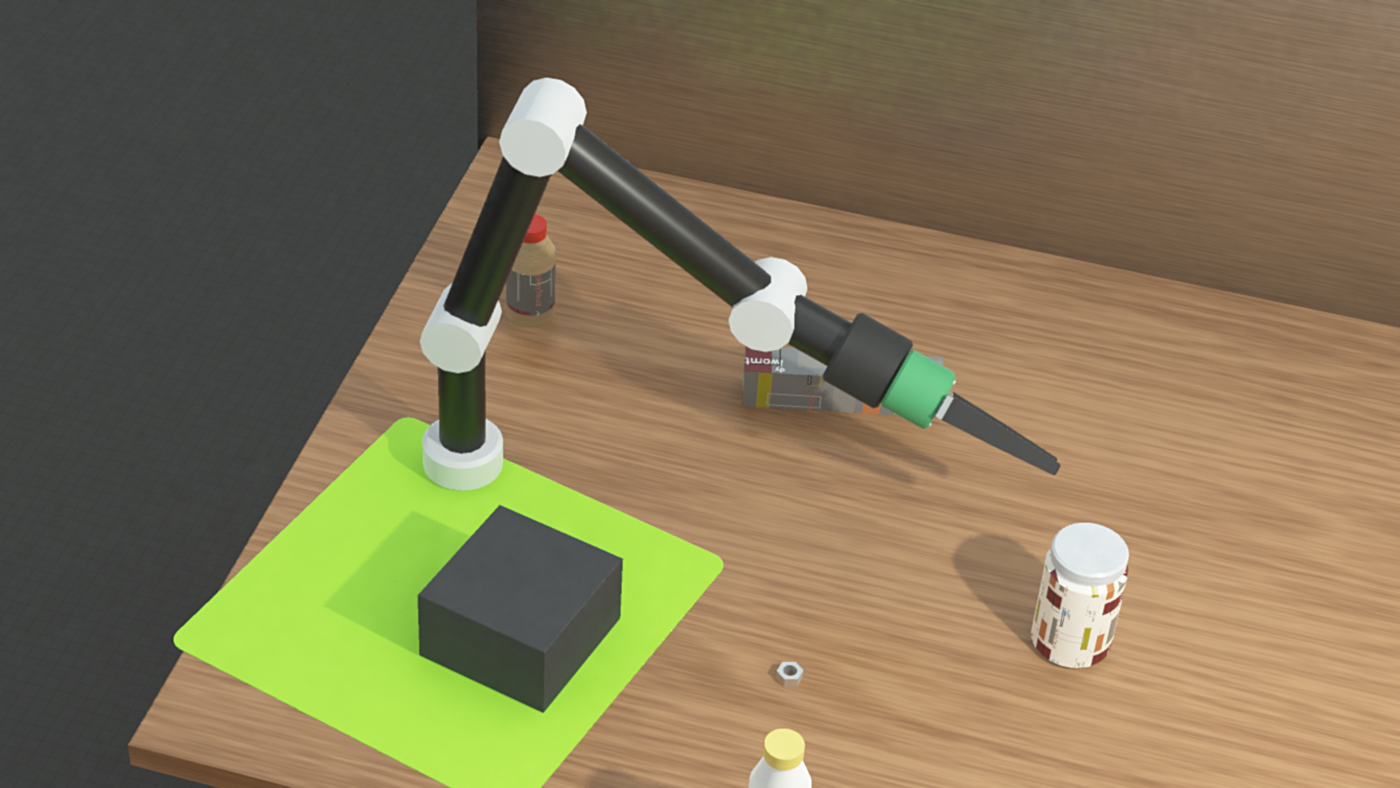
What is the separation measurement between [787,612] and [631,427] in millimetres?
270

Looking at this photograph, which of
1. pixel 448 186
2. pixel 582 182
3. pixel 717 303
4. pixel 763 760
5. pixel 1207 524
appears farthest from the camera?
pixel 448 186

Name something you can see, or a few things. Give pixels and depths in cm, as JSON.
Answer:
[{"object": "bottle", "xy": [533, 279], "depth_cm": 244.4}, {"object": "box", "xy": [520, 607], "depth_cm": 210.0}]

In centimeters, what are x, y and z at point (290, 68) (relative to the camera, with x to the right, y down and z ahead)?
(-65.4, -52.0, 407.4)

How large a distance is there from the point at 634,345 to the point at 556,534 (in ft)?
1.159

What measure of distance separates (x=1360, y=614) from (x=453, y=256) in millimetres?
947

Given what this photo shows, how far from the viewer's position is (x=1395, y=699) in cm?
217.6

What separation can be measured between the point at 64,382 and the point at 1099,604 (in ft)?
6.004

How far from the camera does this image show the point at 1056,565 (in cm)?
212.4

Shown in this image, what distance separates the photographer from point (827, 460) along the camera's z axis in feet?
7.754

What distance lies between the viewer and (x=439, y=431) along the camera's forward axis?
2.295m

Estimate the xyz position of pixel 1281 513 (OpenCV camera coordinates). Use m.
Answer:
(0.534, 0.110, 2.341)

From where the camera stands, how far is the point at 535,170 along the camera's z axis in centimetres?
205.0

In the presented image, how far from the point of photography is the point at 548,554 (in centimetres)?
214.7

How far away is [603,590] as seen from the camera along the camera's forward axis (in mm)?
2135

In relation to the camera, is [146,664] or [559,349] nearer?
[559,349]

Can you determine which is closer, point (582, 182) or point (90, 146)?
point (582, 182)

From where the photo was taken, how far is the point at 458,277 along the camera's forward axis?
216.8 centimetres
